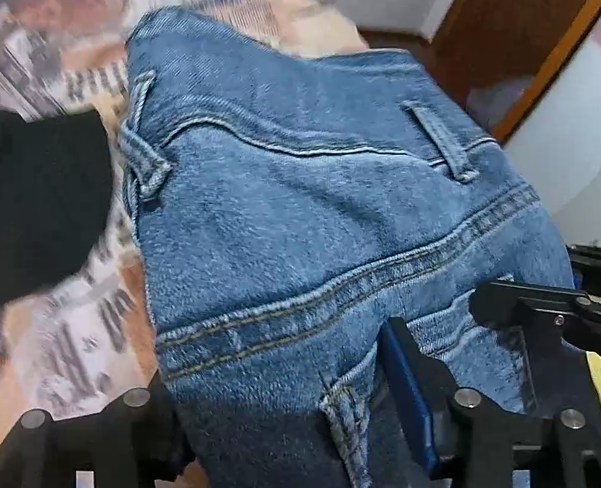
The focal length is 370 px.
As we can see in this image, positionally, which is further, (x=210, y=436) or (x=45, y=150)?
(x=45, y=150)

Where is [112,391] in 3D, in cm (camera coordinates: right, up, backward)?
(-12.1, -9.6, -20.2)

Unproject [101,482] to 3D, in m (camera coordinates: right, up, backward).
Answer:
(-0.036, -0.044, -0.050)

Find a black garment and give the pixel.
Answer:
(6, 213)

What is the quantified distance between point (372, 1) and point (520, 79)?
891 mm

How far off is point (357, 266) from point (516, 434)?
0.221ft

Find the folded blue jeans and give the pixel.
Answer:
(301, 219)

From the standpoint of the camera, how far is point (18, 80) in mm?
353

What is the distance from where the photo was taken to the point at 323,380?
0.091 m

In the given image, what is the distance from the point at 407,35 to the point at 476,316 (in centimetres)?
238.1

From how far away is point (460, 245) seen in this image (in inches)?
5.52

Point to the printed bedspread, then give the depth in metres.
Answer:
(0,363), 0.225 metres

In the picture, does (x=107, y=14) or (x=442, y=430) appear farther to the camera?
(x=107, y=14)

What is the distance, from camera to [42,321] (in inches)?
9.80

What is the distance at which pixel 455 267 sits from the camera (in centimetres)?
13.8

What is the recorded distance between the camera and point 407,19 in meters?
1.898

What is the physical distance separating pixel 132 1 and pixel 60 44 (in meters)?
0.141

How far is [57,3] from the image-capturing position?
39.1cm

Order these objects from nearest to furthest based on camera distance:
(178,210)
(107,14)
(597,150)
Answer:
(178,210) → (107,14) → (597,150)

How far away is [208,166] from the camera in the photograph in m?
0.100
